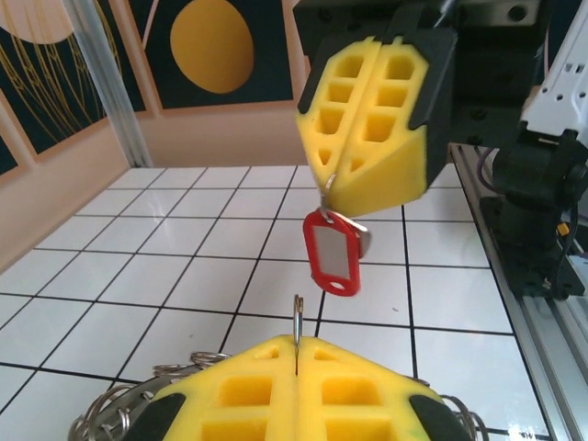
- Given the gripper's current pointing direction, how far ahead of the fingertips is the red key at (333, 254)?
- 4.5 cm.
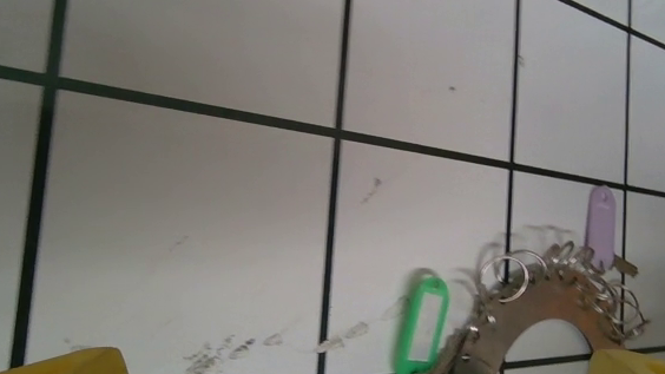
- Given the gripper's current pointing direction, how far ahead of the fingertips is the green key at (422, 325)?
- 9.1 cm.
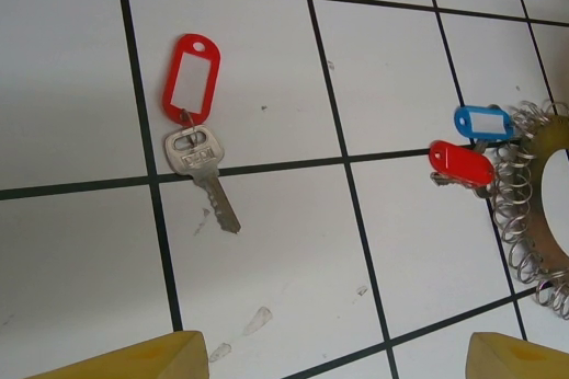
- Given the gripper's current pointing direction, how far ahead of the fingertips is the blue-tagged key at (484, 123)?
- 21.7 cm.
